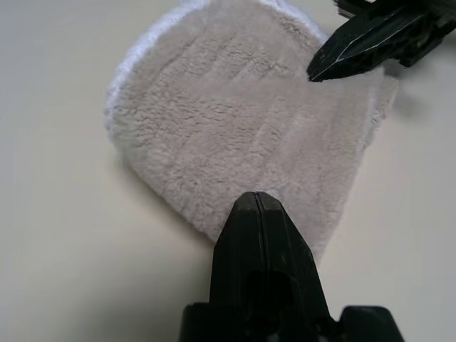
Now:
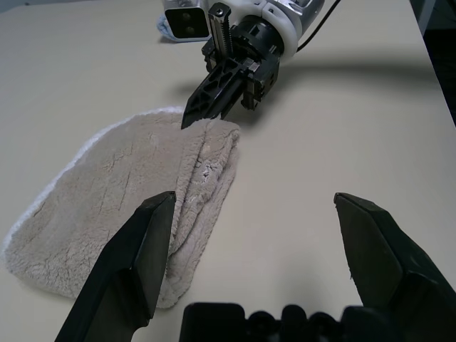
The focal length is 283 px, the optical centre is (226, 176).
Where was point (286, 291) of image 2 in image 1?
out of view
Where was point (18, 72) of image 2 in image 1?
out of view
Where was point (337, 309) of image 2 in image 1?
out of view
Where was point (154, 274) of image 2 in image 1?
on the gripper
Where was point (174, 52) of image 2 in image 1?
out of view
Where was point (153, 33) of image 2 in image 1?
out of view
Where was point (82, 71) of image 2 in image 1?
out of view
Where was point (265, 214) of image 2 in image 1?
[412, 225]
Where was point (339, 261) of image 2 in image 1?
out of view
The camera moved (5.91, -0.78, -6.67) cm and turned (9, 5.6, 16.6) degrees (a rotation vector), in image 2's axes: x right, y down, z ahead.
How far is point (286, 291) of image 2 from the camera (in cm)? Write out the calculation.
In image 1: out of view, so can't triangulate
Depth: about 17.6 cm
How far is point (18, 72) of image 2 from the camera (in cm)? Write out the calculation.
In image 1: out of view, so can't triangulate
Depth: about 48.7 cm
